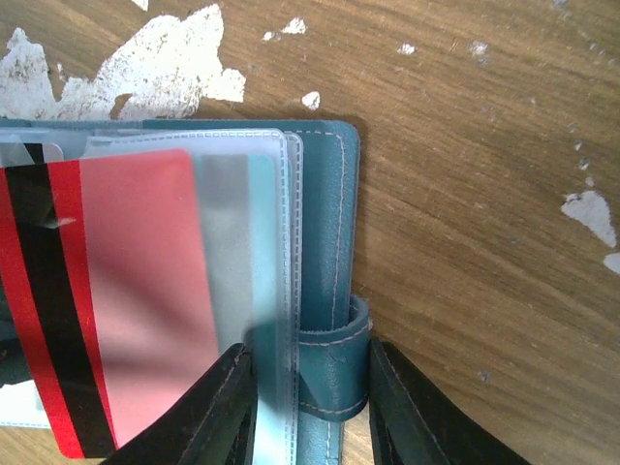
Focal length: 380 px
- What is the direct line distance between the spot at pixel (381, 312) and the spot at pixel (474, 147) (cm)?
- 4.5 centimetres
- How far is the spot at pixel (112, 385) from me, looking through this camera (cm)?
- 10.3 centimetres
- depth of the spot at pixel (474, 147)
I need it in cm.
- 8.5 centimetres
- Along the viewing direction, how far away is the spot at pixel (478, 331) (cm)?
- 9.1 centimetres
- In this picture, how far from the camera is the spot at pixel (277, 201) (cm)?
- 8.6 centimetres
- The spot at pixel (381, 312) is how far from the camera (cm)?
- 9.7 centimetres
